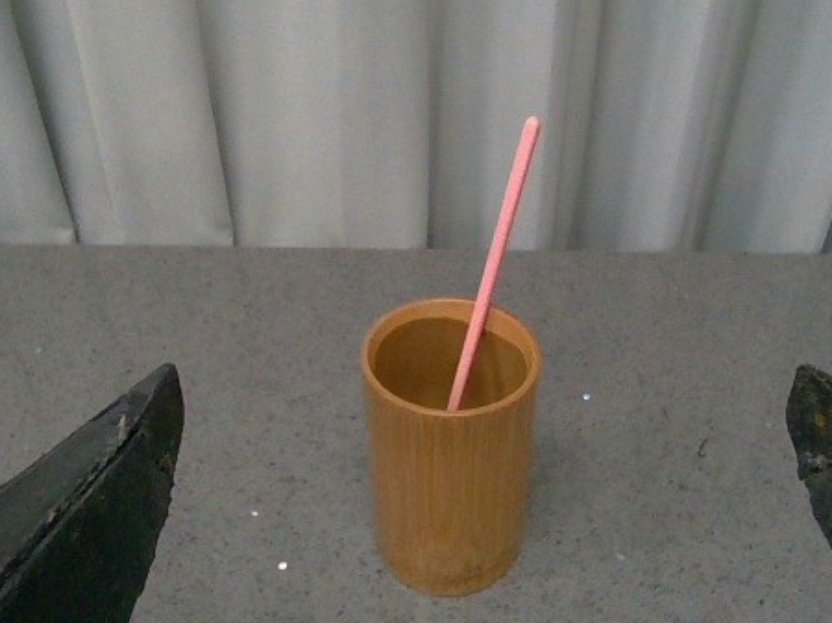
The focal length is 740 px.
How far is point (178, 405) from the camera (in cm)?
9.9
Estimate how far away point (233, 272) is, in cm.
61.5
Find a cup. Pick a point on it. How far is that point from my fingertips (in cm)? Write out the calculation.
Where the fingertips would meet: pixel (469, 385), depth ≈ 10.0 cm
Cup: pixel (450, 470), depth ≈ 32.3 cm
Forward = object depth - fingertip depth = 32.3 - 10.0 = 22.3 cm
Right of the fingertips ≈ 0.9 cm
Down from the fingertips ≈ 8.8 cm
Distance = √(forward² + right² + down²) = √(22.3² + 0.9² + 8.8²) = 24.0 cm
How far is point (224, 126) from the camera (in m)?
0.619
